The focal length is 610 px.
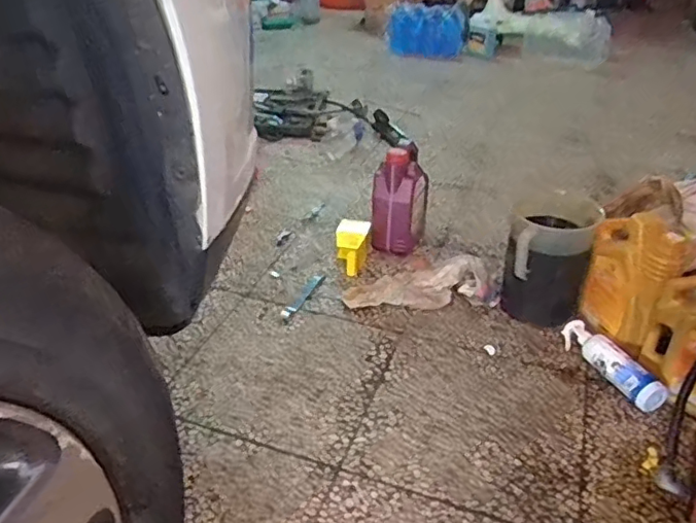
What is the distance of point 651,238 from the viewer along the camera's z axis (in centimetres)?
114.9

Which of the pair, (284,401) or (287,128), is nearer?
(284,401)

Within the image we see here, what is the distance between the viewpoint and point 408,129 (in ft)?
7.611

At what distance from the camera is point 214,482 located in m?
0.995

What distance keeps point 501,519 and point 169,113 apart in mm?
814

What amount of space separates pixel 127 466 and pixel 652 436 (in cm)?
98.4

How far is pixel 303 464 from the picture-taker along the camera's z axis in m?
1.034

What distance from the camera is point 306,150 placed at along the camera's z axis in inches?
84.25

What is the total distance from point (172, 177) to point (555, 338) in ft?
3.407

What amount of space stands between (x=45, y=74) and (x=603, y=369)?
1097mm

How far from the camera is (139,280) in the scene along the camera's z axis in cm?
58.0

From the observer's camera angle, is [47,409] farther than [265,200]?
No

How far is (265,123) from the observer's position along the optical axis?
2189mm

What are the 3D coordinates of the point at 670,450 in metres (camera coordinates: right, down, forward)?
(0.574, 0.336, 1.089)

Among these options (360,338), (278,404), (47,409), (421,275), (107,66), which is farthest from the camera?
(421,275)

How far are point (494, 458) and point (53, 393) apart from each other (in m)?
0.854

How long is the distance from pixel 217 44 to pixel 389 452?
2.445 feet

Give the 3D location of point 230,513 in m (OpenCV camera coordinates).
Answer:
(-0.184, 0.392, 0.953)

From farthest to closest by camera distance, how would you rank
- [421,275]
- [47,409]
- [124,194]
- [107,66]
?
[421,275]
[124,194]
[107,66]
[47,409]

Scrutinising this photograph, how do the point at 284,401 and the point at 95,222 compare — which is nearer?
the point at 95,222

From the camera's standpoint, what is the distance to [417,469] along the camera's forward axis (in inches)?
40.29

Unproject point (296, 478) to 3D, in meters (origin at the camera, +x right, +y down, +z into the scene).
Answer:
(-0.086, 0.358, 1.010)

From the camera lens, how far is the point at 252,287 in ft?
4.726
